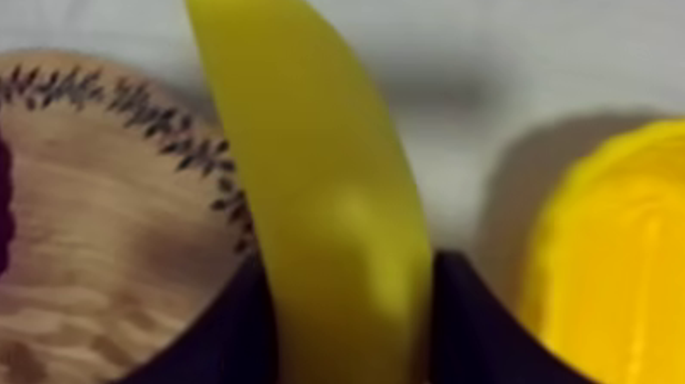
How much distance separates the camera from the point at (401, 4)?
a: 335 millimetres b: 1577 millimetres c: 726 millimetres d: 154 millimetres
a
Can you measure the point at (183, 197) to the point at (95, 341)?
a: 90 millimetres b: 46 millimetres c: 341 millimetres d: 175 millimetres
a
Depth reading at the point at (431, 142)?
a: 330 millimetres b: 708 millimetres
a
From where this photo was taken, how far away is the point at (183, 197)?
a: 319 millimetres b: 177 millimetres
a
